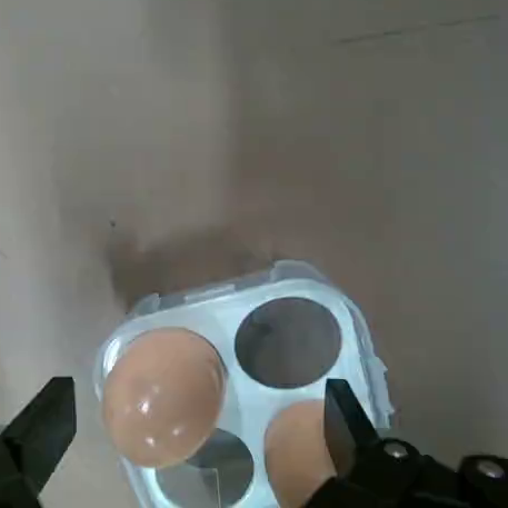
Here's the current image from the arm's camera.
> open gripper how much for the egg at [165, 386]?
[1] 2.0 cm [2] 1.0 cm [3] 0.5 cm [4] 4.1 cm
[4]
